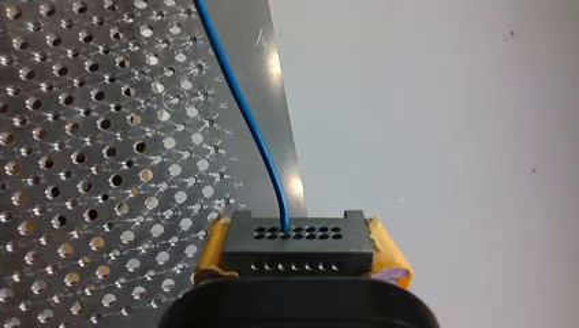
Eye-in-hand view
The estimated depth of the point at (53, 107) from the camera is 28 cm.
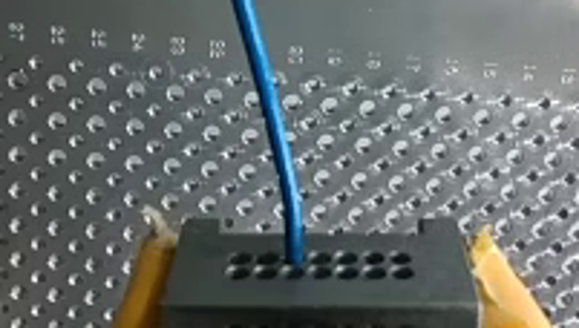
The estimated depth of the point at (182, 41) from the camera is 44 cm.
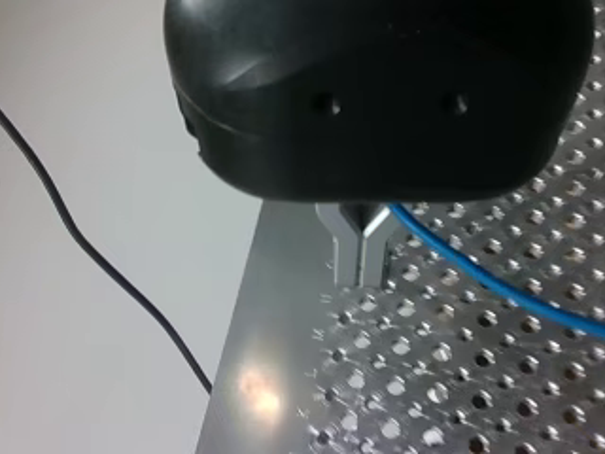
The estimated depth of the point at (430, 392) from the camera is 28 cm.
